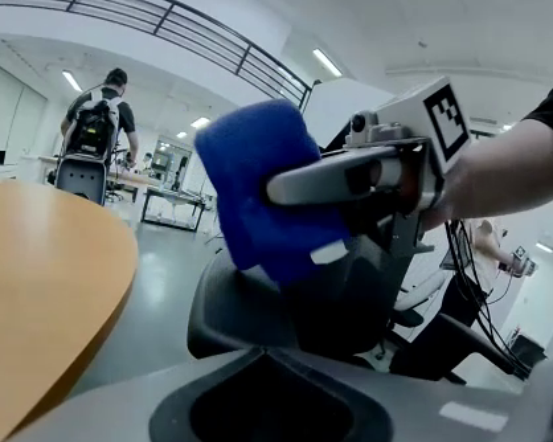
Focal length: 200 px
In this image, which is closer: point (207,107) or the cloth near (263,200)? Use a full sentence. Looking at point (207,107) and the cloth near (263,200), the camera sits closer to the cloth near (263,200).
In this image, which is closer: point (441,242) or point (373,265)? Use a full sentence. Looking at point (441,242) and point (373,265), the camera sits closer to point (373,265).
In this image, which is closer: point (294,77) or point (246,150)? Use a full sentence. Looking at point (294,77) and point (246,150), the camera sits closer to point (246,150).
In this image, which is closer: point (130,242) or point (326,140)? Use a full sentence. Looking at point (130,242) and point (326,140), the camera sits closer to point (130,242).
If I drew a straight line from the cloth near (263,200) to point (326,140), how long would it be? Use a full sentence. The cloth near (263,200) and point (326,140) are 12.3 feet apart.
